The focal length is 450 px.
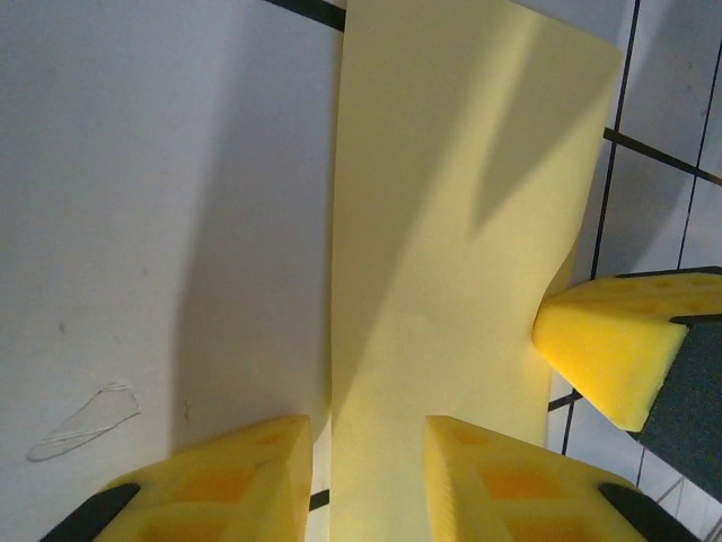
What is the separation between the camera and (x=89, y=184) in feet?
0.205

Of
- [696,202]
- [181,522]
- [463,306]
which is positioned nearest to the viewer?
[181,522]

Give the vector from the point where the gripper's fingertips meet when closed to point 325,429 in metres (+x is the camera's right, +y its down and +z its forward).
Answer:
(-0.009, 0.000, 0.004)

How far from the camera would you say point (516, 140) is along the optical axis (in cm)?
12.3

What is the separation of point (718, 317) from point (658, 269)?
11.3cm

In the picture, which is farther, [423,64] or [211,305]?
[423,64]

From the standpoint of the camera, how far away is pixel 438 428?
0.269 ft

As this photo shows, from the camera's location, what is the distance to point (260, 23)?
0.074m

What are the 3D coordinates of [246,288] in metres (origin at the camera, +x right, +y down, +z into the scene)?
(-0.020, 0.003, 0.080)

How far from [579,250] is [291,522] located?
0.439 feet

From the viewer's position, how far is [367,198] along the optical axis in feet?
0.308

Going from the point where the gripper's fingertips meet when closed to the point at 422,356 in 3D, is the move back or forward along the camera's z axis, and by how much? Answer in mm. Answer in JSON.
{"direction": "forward", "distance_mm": 20}

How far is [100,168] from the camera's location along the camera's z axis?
2.48 inches

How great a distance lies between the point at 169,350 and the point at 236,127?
0.039 metres

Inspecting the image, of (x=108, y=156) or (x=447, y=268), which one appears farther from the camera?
(x=447, y=268)

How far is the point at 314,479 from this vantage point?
0.098 meters

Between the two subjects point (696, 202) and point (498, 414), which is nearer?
point (498, 414)

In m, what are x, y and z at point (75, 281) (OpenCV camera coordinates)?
(-0.041, 0.001, 0.063)

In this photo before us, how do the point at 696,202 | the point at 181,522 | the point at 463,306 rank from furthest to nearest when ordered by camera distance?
1. the point at 696,202
2. the point at 463,306
3. the point at 181,522

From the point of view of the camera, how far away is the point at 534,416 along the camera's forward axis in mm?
155

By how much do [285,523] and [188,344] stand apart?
0.032 meters

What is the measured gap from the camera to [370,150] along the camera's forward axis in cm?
9.2

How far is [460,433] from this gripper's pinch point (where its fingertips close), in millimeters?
22

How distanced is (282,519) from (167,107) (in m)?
0.063

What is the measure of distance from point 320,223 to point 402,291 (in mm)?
28

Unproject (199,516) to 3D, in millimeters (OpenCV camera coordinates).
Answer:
(-21, 32, 59)

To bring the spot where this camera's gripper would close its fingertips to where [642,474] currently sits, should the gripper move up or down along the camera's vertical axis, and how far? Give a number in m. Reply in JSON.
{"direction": "down", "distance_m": 0.081}
